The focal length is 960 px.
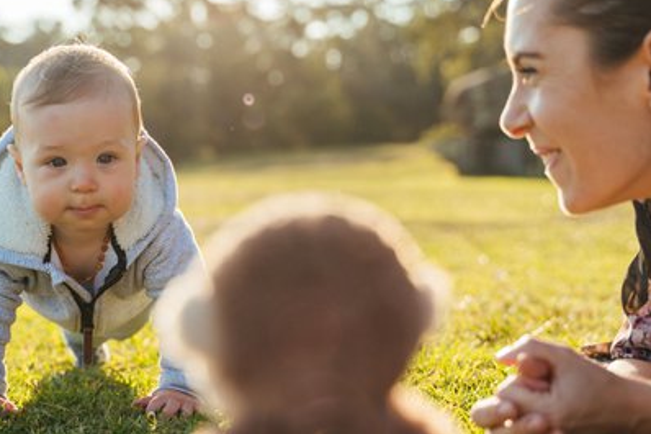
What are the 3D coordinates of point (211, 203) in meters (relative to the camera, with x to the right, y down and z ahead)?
(-1.83, -0.21, 15.46)

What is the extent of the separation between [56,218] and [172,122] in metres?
41.8

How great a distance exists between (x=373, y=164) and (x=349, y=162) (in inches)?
63.9

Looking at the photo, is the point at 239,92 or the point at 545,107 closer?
the point at 545,107

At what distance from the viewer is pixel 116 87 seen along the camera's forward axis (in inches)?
130

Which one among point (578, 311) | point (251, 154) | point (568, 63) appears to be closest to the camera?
point (568, 63)

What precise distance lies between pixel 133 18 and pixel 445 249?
148ft

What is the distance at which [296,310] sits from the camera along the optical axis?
1.52 meters

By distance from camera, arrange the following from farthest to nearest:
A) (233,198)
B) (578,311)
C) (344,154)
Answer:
(344,154) → (233,198) → (578,311)

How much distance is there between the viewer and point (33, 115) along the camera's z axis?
3.22 meters

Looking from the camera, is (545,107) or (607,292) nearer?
(545,107)

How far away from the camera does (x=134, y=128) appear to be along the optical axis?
338 cm

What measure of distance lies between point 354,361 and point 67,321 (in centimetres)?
234

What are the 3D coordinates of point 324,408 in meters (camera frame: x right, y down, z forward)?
(0.00, 0.30, 1.53)

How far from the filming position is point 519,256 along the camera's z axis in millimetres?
7997

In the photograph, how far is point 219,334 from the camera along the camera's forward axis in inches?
60.7

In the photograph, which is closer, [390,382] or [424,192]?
[390,382]

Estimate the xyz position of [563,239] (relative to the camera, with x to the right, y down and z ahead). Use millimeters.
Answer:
(2222, 215, 9134)

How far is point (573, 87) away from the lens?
96.1 inches

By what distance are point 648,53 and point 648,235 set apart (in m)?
0.80

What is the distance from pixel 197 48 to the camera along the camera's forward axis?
49.6m

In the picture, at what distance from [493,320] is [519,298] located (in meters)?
0.85

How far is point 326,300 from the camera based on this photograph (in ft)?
4.99
